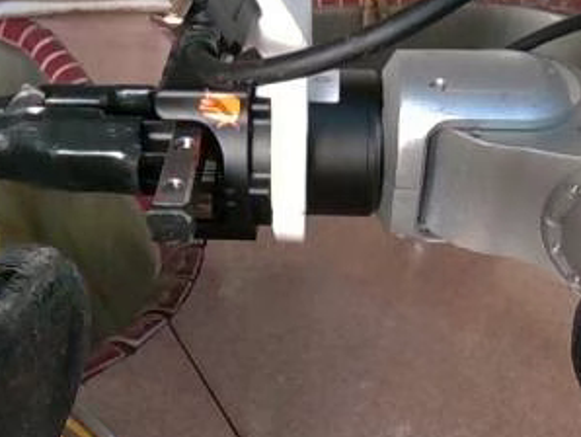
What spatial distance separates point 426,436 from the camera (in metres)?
0.245

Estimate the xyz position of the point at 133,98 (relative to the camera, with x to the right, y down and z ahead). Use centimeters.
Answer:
(-4.5, -3.5, 22.6)

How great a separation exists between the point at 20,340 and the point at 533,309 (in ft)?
0.859

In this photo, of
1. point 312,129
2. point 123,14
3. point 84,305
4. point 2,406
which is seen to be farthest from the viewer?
point 123,14

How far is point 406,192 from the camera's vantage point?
242 millimetres

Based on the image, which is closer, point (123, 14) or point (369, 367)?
point (369, 367)

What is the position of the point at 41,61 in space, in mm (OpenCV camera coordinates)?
(-143, -90, 447)

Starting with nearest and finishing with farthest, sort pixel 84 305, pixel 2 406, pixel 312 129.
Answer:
pixel 2 406 → pixel 84 305 → pixel 312 129

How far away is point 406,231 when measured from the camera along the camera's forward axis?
252 mm

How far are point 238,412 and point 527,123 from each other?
0.123 metres

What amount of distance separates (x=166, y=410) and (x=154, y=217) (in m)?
0.067

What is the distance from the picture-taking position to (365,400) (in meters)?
0.253

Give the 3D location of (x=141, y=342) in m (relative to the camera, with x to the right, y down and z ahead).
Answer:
(-0.049, 0.041, 0.257)

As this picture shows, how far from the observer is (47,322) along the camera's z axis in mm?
87

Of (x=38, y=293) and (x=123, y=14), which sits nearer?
(x=38, y=293)

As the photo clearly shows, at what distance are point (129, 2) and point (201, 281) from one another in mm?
283

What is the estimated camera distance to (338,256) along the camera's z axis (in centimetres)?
31.4

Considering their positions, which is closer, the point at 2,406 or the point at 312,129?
the point at 2,406

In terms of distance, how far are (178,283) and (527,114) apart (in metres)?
0.136

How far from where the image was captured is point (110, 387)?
0.239m

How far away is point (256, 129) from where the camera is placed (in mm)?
229

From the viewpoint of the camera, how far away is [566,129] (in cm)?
22.7

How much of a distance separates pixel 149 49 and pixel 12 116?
24.8 centimetres
